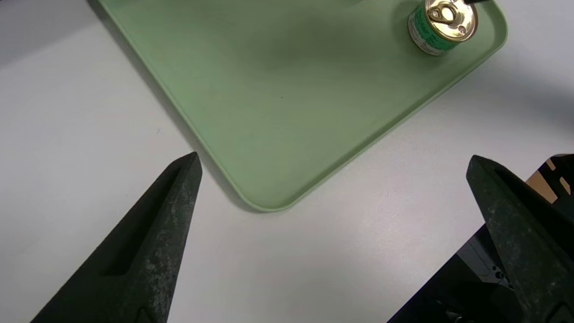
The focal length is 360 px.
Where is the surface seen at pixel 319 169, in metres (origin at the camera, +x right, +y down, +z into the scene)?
(0.032, 0.008, 0.335)

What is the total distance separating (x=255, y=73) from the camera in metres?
0.340

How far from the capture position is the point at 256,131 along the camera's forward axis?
12.92 inches

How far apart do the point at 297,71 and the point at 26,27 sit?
0.746 feet

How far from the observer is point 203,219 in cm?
30.3

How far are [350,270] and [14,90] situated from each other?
31.5 centimetres

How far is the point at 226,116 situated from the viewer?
32.4cm

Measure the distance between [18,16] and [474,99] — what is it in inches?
17.46

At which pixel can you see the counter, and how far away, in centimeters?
(35,143), 28.7 centimeters

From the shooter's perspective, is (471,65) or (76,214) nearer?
(76,214)

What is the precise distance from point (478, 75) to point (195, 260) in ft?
1.198

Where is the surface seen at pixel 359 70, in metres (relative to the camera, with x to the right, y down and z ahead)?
(0.075, -0.093, 0.367)

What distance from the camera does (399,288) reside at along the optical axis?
0.331 metres

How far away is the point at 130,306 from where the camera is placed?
0.232ft

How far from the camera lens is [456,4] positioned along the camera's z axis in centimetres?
37.3

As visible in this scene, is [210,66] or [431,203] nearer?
[210,66]

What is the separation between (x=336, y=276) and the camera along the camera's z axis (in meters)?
0.319

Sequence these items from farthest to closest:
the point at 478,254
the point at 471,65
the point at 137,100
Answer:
1. the point at 478,254
2. the point at 471,65
3. the point at 137,100
